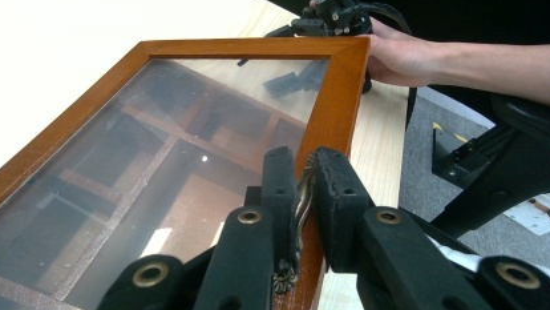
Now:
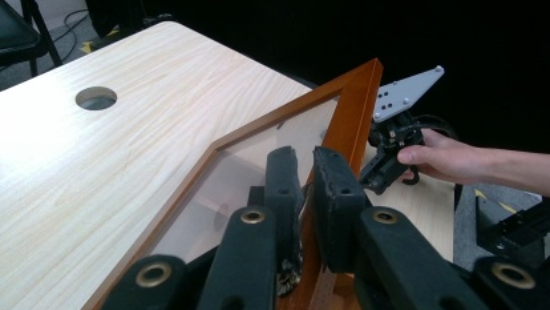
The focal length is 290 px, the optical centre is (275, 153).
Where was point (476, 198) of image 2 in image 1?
[433, 131]
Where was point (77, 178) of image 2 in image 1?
out of view
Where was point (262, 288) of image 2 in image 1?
on the gripper
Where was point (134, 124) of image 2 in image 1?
[18, 21]
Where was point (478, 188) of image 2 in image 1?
[437, 121]
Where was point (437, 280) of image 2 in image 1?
on the gripper
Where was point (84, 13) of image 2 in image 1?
out of view
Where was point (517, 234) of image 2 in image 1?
[467, 161]
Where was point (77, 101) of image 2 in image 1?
out of view
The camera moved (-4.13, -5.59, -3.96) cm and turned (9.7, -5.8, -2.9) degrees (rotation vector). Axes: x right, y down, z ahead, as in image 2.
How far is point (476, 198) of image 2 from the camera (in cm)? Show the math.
Same point in image 1: (433, 131)
Lens distortion: small
With the camera's turn undone = (433, 131) rotated by (-9.7, 5.8, 2.9) degrees = (474, 190)
Disparity in y = 190 − 198 = -8 px, too small to triangulate
Depth ≈ 151.0 cm
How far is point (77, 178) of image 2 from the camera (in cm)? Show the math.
Same point in image 1: out of view, so can't triangulate
Depth ≈ 31.3 cm
